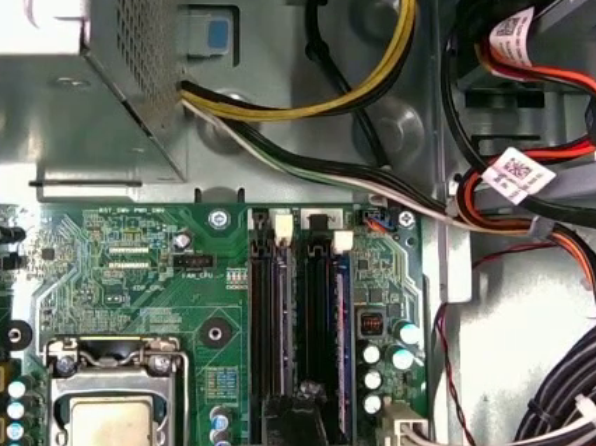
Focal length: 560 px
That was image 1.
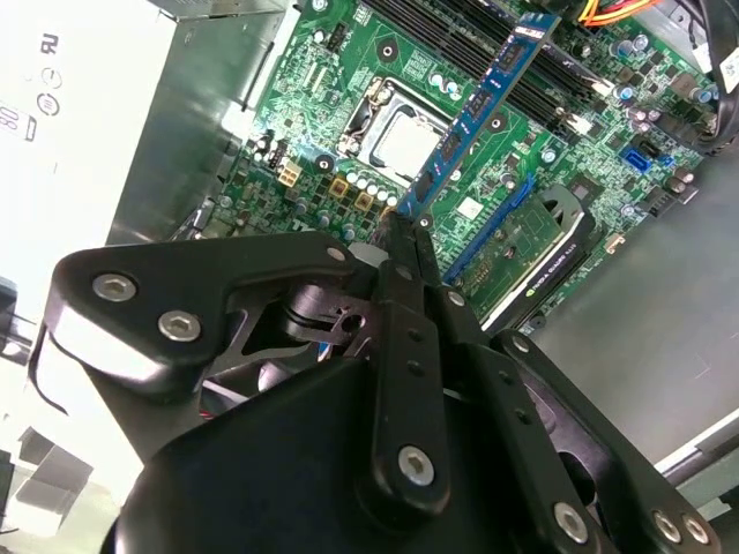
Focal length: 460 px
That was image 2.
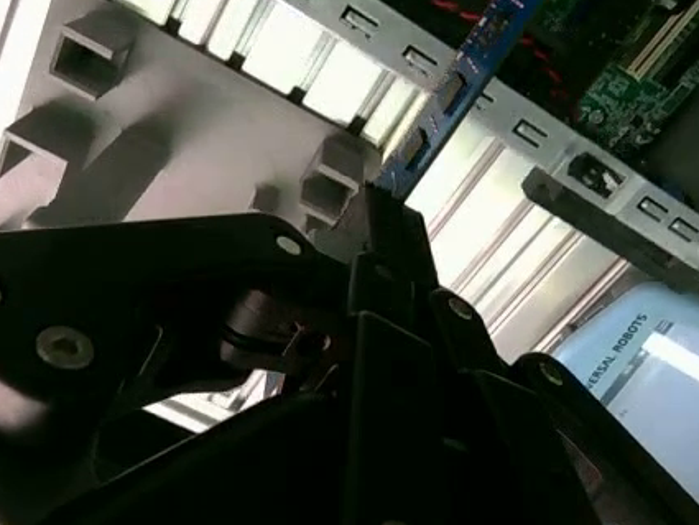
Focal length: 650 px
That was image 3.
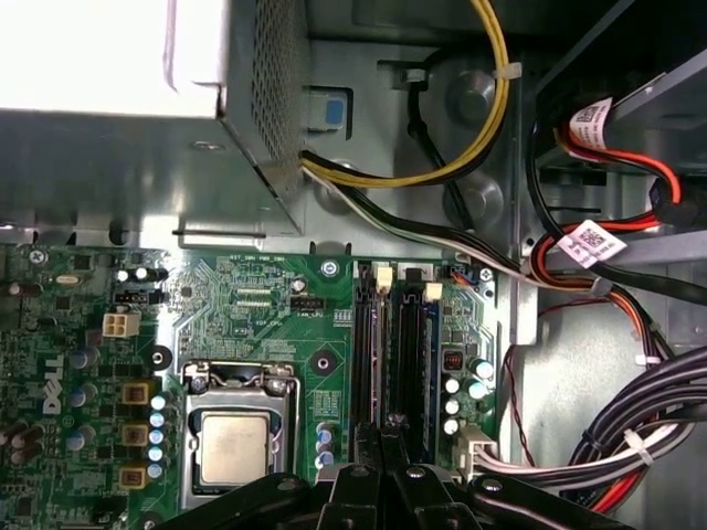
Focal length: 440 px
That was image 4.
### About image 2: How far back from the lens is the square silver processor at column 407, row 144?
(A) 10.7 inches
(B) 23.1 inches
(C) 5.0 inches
A

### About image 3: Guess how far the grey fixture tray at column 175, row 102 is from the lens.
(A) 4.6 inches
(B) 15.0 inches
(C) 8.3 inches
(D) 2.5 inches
B

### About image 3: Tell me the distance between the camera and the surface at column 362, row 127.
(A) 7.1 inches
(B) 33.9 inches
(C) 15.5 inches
C

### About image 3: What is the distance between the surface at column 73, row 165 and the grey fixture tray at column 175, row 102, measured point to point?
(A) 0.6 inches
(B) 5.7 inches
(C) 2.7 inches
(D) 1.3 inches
C

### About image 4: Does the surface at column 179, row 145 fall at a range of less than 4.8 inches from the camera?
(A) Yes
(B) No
A

